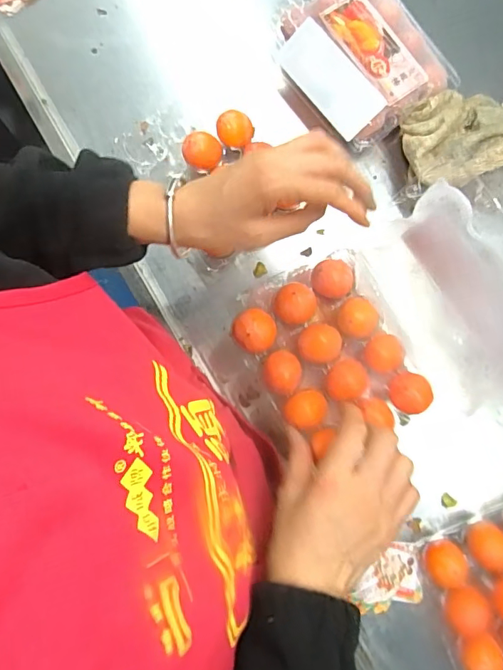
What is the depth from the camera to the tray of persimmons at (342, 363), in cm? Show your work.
Edges: (292, 280), (390, 428)
Physical size across the line of sight ≈ 17.6 cm
Apparent size = √((390 - 292)² + (428 - 280)²) = 178 px
Focal length ≈ 480 px
Distance = focal length × physical size / apparent size = 480 × 17.6 / 178 = 47.5 cm
